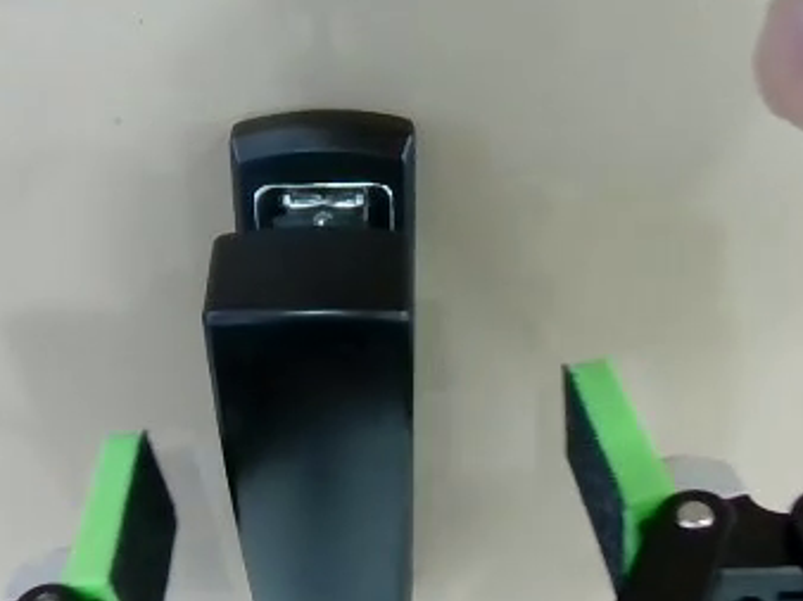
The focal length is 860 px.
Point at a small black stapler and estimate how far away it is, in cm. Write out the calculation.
Location: (317, 426)
Endpoints: (215, 401), (412, 401)
Size in pixels = 412 − 215 = 197 px
Physical size ≈ 2.9 cm
Depth = focal length × physical size / size in pixels = 860 × 2.9 / 197 = 12.7 cm
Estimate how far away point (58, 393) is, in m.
0.163
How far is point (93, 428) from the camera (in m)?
0.166
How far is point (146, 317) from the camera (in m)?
0.158
